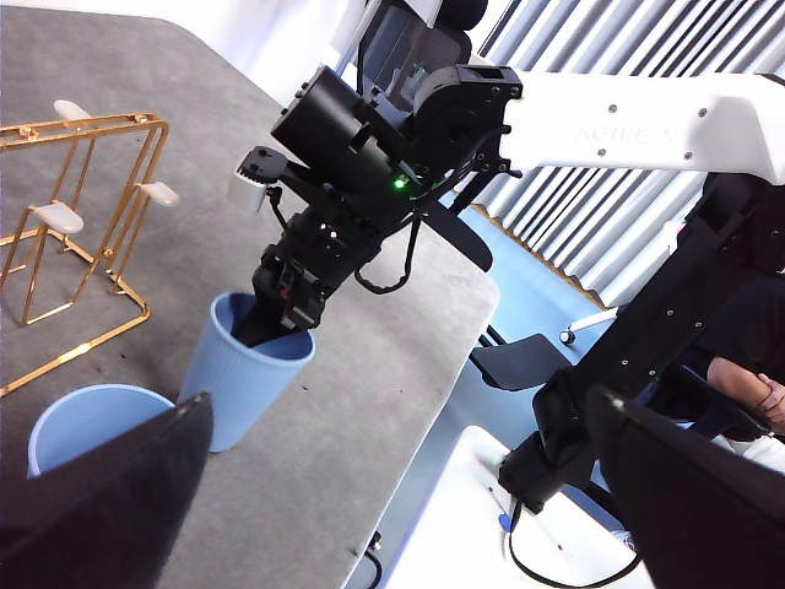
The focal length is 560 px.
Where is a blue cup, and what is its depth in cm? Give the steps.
Position in the image: (243, 377)
Endpoints: (200, 339), (271, 401)
Apparent size = sqrt((271 - 200)^2 + (401 - 339)^2) = 94 px
Physical size ≈ 6.9 cm
Distance from the camera = focal length * physical size / apparent size = 560 * 6.9 / 94 = 41.1 cm
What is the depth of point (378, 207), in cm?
37.1
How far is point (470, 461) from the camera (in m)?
0.611
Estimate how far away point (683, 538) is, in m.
0.097
